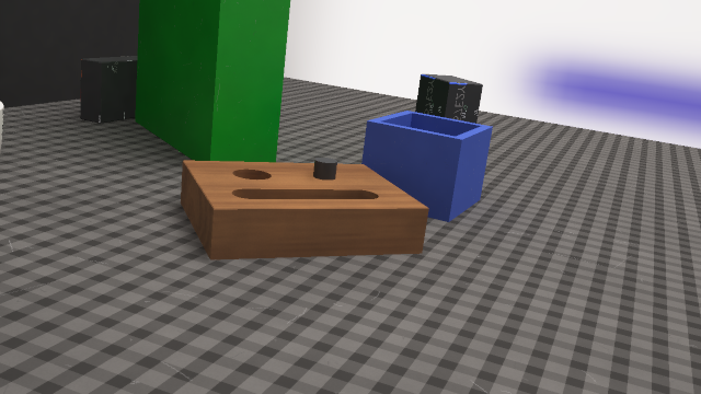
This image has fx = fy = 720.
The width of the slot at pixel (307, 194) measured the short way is 2 cm.
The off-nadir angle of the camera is 74 degrees.
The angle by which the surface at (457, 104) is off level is 90 degrees.
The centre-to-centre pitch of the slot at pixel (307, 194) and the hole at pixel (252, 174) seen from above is 5 cm.
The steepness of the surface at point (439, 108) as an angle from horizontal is 89 degrees.
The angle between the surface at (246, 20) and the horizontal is 90 degrees.
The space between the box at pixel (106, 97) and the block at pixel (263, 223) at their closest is 25 cm.
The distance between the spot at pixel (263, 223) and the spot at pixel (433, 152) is 16 cm.
